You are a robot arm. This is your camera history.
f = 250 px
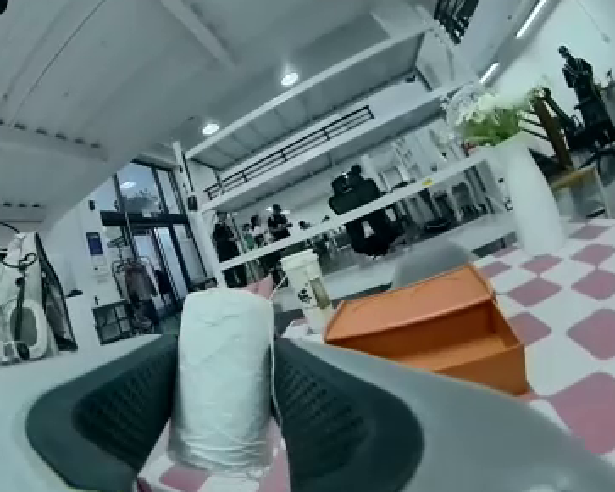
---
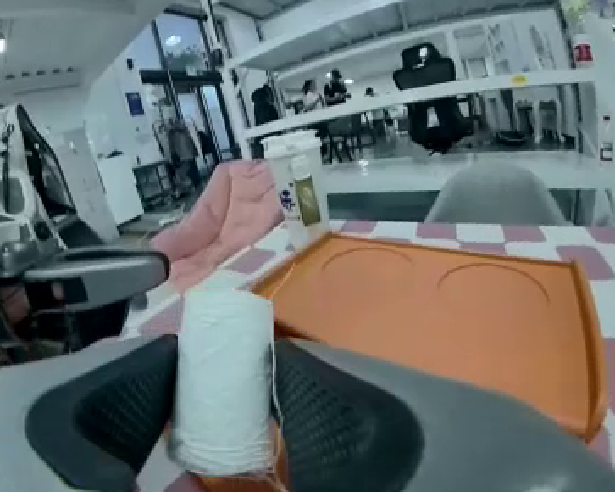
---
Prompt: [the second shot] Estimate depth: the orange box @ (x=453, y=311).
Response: 0.18 meters from the camera.

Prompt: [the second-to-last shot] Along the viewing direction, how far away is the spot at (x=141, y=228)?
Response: Estimated at 4.81 meters.

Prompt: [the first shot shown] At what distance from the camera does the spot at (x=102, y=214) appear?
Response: Close to 3.91 meters.

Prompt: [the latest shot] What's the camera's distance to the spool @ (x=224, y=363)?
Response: Depth: 0.10 meters.

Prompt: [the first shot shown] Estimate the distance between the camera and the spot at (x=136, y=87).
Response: Roughly 1.72 meters from the viewpoint.

